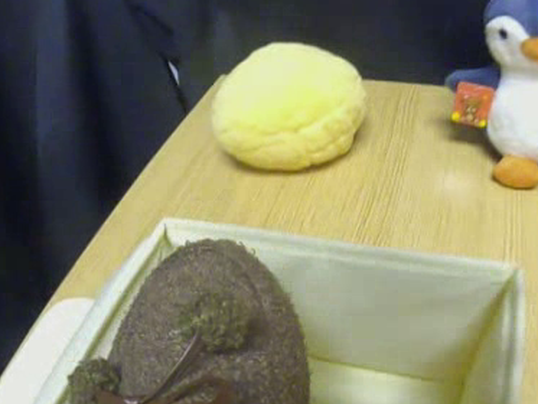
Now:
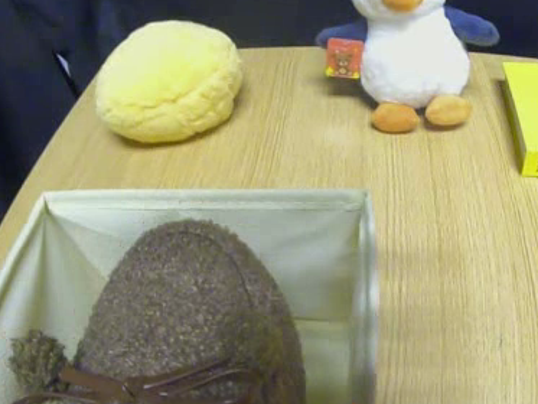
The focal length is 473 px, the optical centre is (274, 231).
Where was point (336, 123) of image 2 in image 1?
[457, 170]
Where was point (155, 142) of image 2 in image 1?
[269, 168]
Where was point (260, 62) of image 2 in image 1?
[381, 97]
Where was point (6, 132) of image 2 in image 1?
[109, 134]
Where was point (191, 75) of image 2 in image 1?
[315, 105]
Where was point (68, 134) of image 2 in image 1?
[177, 148]
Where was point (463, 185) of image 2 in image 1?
out of view
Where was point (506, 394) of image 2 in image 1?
out of view
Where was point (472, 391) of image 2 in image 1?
out of view
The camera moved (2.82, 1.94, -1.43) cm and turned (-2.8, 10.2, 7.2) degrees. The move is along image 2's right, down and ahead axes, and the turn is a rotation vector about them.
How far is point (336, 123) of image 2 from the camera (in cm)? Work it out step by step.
Same point in image 1: (457, 170)
Lens distortion: too large to triangulate
Depth ≈ 51.1 cm
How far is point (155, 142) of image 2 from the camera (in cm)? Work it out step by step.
Same point in image 1: (269, 168)
Lens distortion: too large to triangulate
Depth ≈ 51.2 cm
